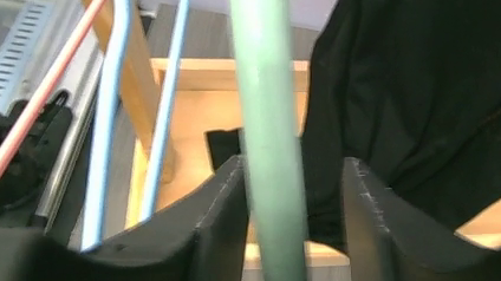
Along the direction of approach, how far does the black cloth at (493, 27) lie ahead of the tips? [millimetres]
148 mm.
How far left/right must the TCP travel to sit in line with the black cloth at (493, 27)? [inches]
Right 4.8 in.
